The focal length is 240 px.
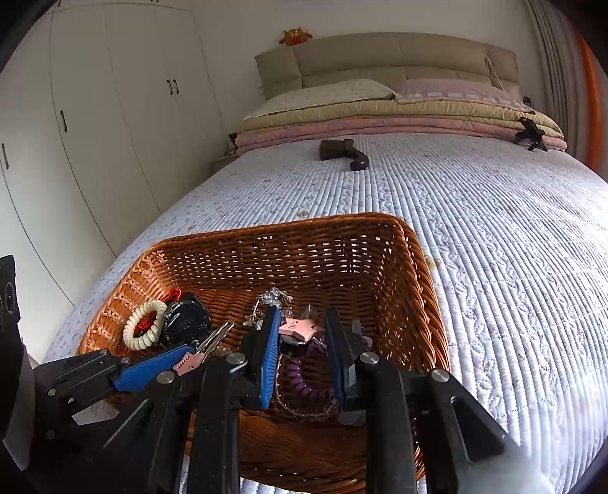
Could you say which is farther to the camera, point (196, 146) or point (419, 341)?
point (196, 146)

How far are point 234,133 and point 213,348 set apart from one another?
1.95 meters

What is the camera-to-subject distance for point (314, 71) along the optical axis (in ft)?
3.99

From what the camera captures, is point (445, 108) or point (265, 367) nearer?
point (265, 367)

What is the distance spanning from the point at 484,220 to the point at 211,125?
1914 mm

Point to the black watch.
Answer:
(187, 318)

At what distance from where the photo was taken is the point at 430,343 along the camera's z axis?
92 millimetres

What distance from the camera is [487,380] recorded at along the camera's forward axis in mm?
111

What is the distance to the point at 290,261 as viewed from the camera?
21.5 cm

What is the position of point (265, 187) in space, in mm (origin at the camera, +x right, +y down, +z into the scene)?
(-86, -133, 514)

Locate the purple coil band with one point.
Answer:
(300, 376)

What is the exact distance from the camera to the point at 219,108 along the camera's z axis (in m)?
1.62

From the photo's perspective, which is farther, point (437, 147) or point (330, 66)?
point (330, 66)

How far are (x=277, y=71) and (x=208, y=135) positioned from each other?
2.371ft

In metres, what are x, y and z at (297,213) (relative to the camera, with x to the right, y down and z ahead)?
(-0.010, -0.053, 0.370)

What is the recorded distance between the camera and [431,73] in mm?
1005

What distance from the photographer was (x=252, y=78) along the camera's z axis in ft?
4.70

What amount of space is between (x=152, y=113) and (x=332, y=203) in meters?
1.42

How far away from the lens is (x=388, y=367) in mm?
72
